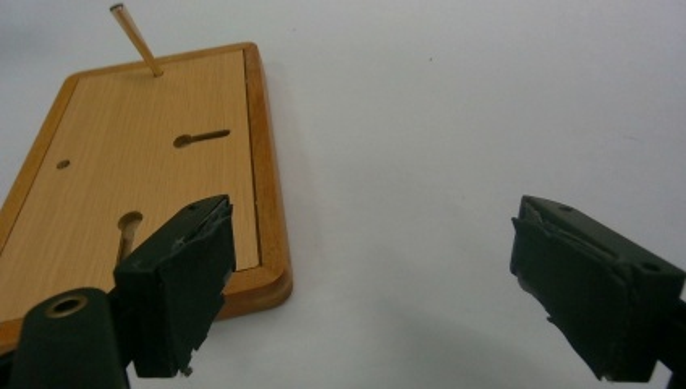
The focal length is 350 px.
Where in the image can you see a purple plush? I'd need a view that shows the purple plush, and this one doesn't.
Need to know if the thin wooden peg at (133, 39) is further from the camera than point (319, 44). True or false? False
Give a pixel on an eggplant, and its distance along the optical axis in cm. This photo doesn't show any eggplant.
